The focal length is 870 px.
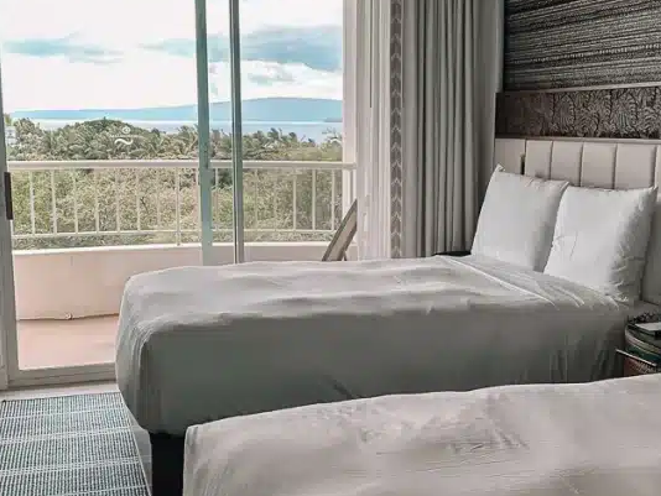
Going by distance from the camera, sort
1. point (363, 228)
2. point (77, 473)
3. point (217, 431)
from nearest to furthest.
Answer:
point (217, 431), point (77, 473), point (363, 228)

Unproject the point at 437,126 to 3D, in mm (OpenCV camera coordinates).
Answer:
(614, -693, 4986)

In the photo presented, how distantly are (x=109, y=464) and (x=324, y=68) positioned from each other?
259cm

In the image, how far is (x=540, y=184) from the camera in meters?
4.17

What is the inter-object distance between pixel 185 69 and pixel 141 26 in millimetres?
848

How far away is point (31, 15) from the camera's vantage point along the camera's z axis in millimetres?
5092

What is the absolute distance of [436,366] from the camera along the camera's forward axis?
3.11 m

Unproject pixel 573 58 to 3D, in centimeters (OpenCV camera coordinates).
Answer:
(123, -96, 439)

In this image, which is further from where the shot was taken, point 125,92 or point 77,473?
point 125,92

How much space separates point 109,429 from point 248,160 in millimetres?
1769

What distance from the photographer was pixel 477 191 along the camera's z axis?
513cm

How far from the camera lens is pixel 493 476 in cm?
174

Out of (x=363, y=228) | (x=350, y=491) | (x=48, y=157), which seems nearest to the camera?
(x=350, y=491)

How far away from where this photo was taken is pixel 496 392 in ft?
7.41

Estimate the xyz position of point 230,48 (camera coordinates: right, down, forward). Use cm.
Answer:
(-53, -107, 470)

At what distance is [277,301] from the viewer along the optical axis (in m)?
3.25

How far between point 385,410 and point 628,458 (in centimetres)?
60

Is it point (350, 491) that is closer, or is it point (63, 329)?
point (350, 491)

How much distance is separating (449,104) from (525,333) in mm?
2114

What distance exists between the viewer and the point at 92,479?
11.2 feet

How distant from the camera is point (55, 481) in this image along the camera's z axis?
3.40m

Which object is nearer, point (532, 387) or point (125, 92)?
point (532, 387)

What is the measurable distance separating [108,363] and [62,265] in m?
1.34
